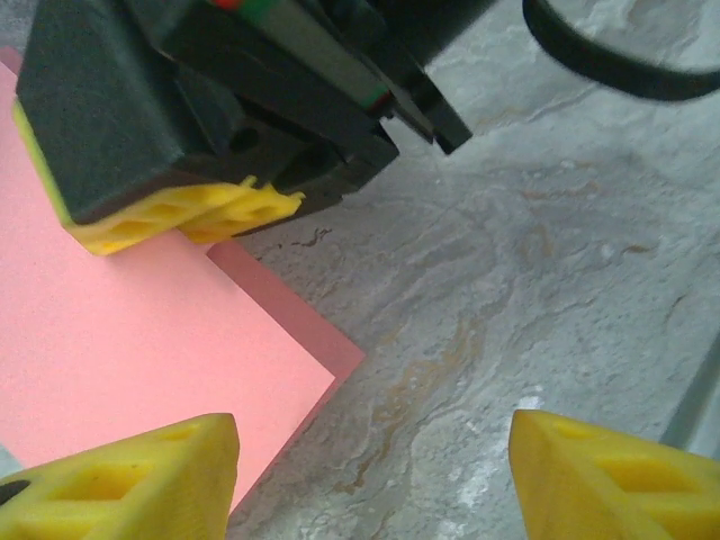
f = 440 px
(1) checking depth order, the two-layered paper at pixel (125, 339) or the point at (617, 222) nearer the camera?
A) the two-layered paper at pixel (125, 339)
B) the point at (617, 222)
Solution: A)
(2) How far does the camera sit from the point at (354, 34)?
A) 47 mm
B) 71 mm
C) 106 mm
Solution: B)
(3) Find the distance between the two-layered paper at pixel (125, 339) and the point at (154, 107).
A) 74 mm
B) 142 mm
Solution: A)
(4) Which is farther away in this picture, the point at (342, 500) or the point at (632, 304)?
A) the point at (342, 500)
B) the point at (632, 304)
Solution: B)
